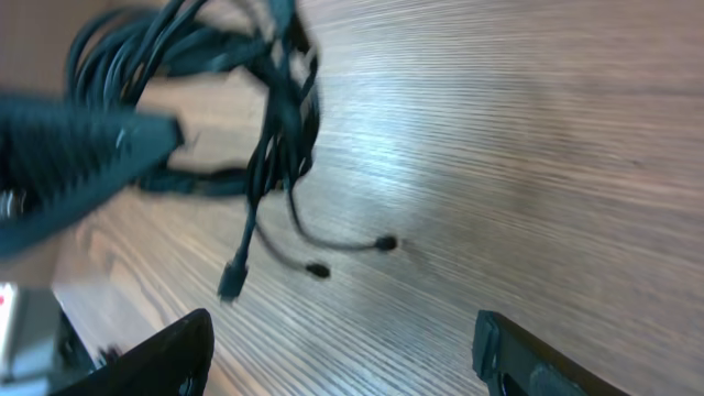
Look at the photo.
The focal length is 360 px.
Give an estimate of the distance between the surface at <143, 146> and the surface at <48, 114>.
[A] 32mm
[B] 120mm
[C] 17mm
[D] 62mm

A

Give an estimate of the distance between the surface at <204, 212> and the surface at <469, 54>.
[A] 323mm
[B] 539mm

A

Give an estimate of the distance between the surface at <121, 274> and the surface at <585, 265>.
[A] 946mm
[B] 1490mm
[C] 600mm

C

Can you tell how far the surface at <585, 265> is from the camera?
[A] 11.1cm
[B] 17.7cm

B

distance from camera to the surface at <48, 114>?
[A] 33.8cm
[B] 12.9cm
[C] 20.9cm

B

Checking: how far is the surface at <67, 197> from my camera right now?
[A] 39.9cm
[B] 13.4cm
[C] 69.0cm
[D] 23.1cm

B

